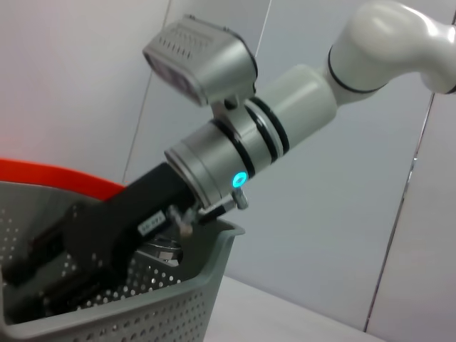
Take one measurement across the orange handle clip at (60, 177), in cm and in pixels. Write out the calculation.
Actual span ≈ 2.3 cm
Edge pixels: (59, 187), (62, 168)
Span in pixels = √((62 − 59)² + (187 − 168)²) = 19 px
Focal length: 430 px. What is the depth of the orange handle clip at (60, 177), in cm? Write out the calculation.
Depth = focal length × actual span / span in pixels = 430 × 2.3 / 19 = 52.1 cm
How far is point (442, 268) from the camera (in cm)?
84.5
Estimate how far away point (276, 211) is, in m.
0.986
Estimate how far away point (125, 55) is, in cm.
61.1
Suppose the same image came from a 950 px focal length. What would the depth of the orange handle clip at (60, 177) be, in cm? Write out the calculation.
Depth = focal length × actual span / span in pixels = 950 × 2.3 / 19 = 115.0 cm
